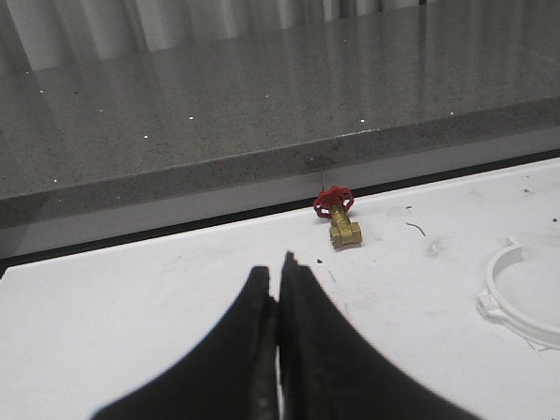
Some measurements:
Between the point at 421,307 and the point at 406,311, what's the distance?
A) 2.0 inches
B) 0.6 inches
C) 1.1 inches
B
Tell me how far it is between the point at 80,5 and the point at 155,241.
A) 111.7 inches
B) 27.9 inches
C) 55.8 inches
B
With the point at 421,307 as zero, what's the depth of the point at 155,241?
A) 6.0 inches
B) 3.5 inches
A
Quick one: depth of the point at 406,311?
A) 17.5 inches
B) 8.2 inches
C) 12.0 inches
A
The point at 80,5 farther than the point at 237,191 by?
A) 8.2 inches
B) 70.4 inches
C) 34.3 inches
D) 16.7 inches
D
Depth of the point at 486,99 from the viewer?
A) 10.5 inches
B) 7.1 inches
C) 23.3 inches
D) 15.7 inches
C
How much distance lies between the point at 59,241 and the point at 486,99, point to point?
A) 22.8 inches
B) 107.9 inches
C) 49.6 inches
A
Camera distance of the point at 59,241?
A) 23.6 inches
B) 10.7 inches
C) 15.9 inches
A
